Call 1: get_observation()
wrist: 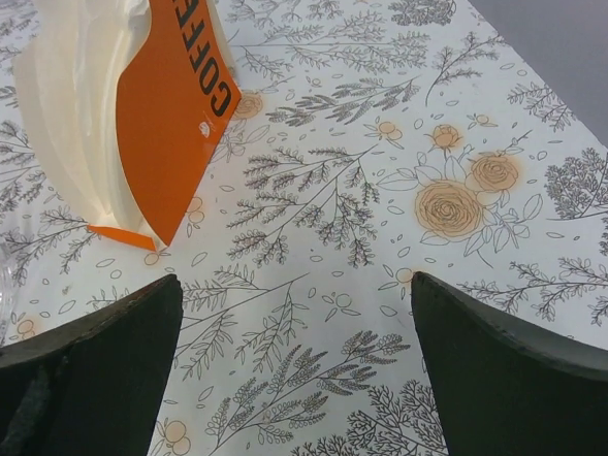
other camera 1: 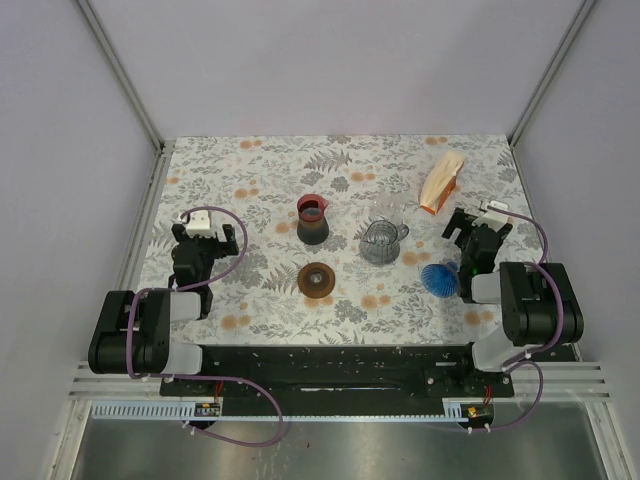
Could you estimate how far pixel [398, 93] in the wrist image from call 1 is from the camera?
approx. 29.0cm

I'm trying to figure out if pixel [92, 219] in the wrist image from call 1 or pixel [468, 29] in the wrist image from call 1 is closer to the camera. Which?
pixel [92, 219] in the wrist image from call 1

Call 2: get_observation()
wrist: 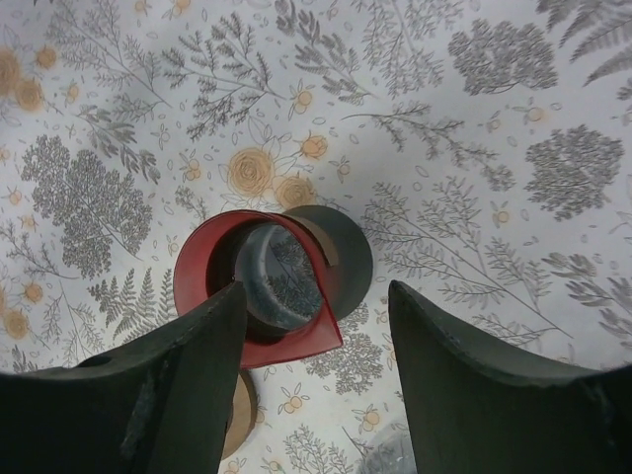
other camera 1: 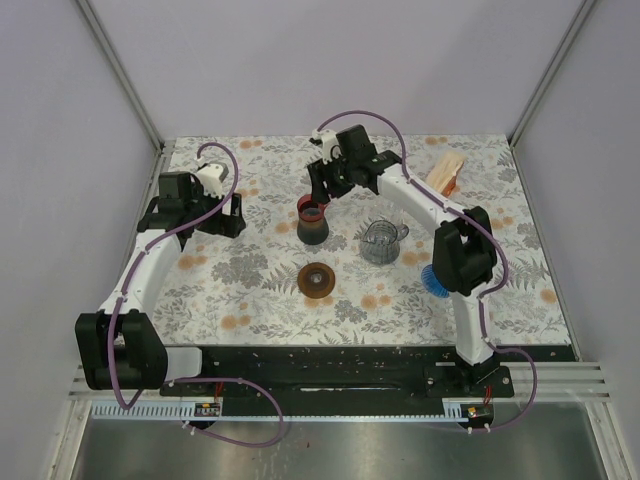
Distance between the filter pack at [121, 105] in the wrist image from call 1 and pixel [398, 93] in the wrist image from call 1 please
approx. 18.7cm

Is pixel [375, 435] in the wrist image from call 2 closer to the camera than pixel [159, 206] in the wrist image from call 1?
no

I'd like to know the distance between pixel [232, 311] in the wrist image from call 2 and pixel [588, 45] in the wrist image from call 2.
approx. 28.5cm

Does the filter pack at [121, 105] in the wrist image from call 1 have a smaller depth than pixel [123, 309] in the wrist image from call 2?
yes

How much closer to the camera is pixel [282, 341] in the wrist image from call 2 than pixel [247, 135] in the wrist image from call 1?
9.4cm

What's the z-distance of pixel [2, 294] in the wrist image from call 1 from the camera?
approx. 23.5cm

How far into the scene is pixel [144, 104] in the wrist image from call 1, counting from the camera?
approx. 20.4cm

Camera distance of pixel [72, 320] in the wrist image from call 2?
approx. 35.7cm

